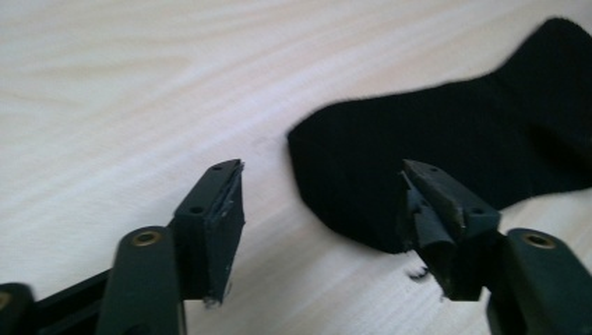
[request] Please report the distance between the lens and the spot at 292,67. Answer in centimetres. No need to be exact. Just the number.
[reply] 17
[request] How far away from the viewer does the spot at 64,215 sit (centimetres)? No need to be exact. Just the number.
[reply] 12
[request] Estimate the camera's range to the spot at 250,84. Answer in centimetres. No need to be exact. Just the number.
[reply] 16
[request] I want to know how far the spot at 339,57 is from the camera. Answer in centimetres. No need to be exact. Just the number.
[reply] 18
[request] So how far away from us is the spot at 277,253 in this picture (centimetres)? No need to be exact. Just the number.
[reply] 13
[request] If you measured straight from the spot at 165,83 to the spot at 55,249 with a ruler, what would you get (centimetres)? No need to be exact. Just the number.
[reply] 9
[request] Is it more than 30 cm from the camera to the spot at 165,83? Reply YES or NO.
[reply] NO
